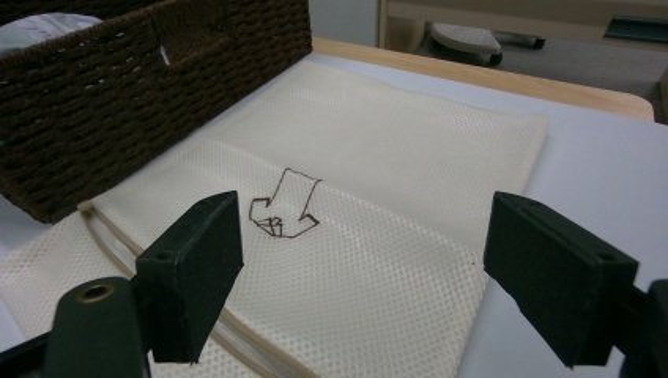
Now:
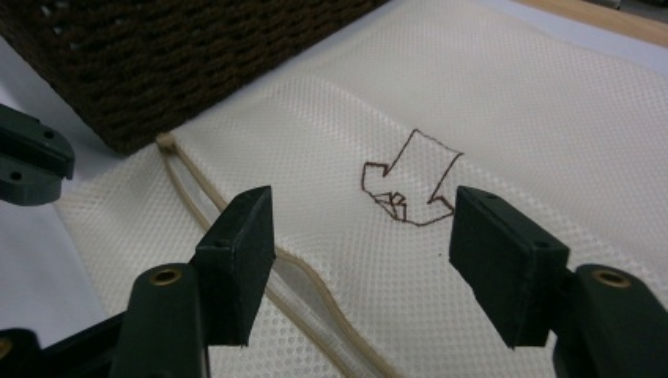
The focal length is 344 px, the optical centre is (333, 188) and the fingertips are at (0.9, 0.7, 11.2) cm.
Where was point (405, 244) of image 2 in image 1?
[280, 253]
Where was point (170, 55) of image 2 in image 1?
[86, 140]
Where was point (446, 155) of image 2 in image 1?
[309, 182]
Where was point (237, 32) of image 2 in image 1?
[143, 115]
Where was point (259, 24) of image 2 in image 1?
[162, 107]
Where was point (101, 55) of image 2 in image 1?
[24, 147]
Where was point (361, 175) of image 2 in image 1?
[249, 209]
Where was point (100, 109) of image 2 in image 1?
[25, 189]
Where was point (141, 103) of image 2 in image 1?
[62, 180]
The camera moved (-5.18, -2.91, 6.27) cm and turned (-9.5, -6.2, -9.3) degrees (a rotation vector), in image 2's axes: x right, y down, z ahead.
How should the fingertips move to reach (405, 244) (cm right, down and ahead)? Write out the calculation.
In image 1: (280, 253)
Lens distortion: small
Corrected for the turn = (280, 253) rotated by (9.5, 6.2, 9.3) degrees = (313, 189)
Shift in x = 313 - 405 = -92 px
Pixels from centre = 313 - 333 = -20 px
Depth = (focal length * move right - pixels from centre * move ahead) / shift = (344 * (-5.18) - (-20) * 6.27) / (-92) = (-1781.92 - (-125.4)) / (-92) = -1656.52 / (-92) = 18.0 cm
Right of the camera = (x - centre x) * depth / focal length = (405 - 333) * 18.0 / 344 = 3.8 cm
Down from the camera = (y - centre y) * depth / focal length = (244 - 188) * 18.0 / 344 = 2.9 cm
From the fingertips = (right, down, depth) - fingertips = (3.8, 2.9, 18.0) - (0.9, 0.7, 11.2) = (2.9, 2.2, 6.8) cm
Is that point where the fingertips would close? no
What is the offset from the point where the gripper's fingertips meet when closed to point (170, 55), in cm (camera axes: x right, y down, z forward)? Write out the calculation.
In image 1: (86, 140)
Lens distortion: small, but the parallax is too slight for a reliable depth
Depth ~ 21.0 cm
Right of the camera = (x - centre x) * depth / focal length = (170 - 333) * 21.0 / 344 = -10.0 cm
Down from the camera = (y - centre y) * depth / focal length = (55 - 188) * 21.0 / 344 = -8.1 cm
From the fingertips = (right, down, depth) - fingertips = (-10.0, -8.1, 21.0) - (0.9, 0.7, 11.2) = (-10.9, -8.8, 9.8) cm
Is that point where the fingertips would close? no
